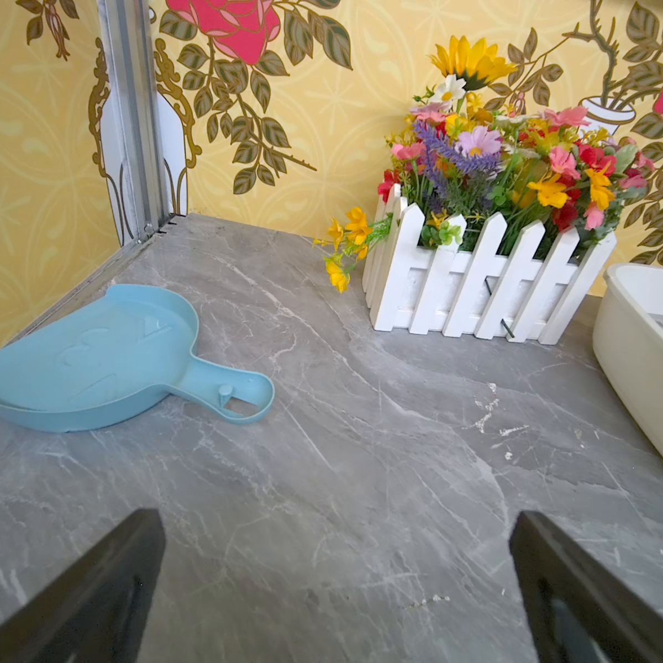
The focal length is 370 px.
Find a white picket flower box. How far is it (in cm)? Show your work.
Pixel: (425, 288)
Endpoints: (472, 333), (499, 213)
Span in the image = sqrt((499 - 472)**2 + (333 - 213)**2) = 123 px
Actual span ~ 11.9 cm
Depth = focal length * actual span / span in the image = 370 * 11.9 / 123 = 35.8 cm
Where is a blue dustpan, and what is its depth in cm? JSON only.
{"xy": [75, 378], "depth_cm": 26.1}
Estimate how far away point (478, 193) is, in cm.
29.7
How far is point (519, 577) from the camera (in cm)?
9.4
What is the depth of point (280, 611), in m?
0.178
